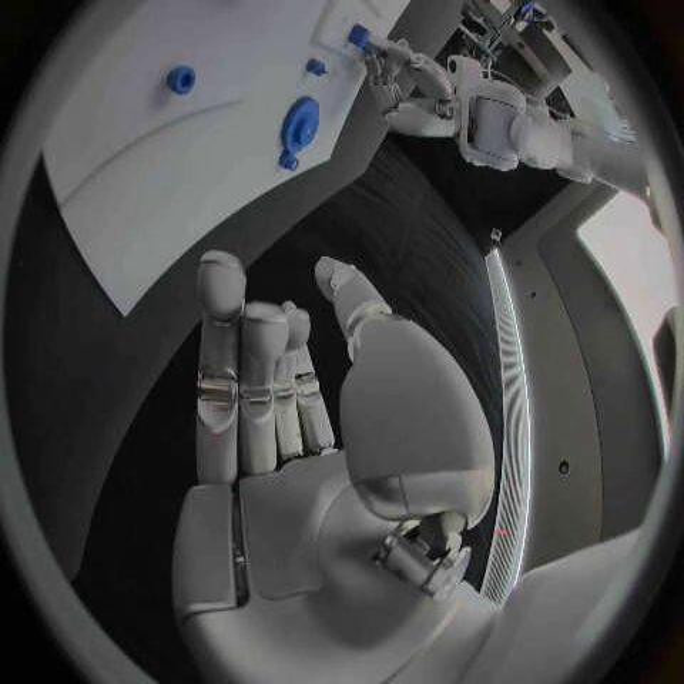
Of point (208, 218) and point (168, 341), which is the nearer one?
point (208, 218)

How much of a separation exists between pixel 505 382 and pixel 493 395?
0.28 meters

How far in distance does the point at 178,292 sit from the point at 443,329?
128.2 cm

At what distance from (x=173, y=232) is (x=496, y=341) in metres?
2.09

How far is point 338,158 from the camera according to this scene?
0.38 metres

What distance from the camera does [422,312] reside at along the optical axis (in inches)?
42.64

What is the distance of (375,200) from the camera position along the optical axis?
4.529 feet

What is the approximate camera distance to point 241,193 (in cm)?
18.4

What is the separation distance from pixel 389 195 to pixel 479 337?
1.25 meters

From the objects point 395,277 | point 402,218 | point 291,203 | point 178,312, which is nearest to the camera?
point 178,312

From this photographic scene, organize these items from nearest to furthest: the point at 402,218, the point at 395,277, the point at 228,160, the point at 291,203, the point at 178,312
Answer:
the point at 228,160 → the point at 178,312 → the point at 291,203 → the point at 395,277 → the point at 402,218

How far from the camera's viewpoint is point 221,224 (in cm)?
19.8

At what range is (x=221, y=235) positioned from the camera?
0.692 feet

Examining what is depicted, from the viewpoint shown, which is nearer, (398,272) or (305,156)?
(305,156)

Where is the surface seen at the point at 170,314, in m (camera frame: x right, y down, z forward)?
(-0.212, -0.028, 0.189)

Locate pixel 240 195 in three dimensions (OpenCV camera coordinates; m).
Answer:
(-0.113, -0.137, 0.184)

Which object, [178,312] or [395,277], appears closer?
[178,312]

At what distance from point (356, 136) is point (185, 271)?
1.467ft

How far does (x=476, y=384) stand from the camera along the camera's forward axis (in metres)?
1.07

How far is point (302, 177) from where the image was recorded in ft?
1.00

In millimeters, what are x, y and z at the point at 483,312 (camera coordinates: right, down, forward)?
(1385, -214, 1478)

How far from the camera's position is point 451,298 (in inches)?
50.74

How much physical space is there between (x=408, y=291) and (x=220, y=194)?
43.64 inches
